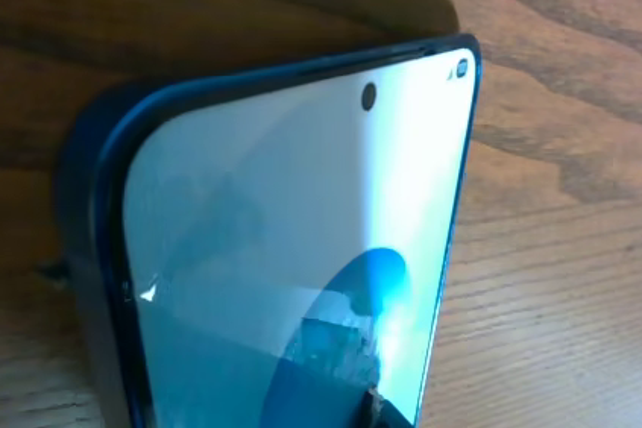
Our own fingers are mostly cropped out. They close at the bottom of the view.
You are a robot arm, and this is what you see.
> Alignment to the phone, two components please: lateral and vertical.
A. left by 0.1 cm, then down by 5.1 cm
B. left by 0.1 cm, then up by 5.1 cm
B.
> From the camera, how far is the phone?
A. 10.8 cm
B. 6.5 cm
B.
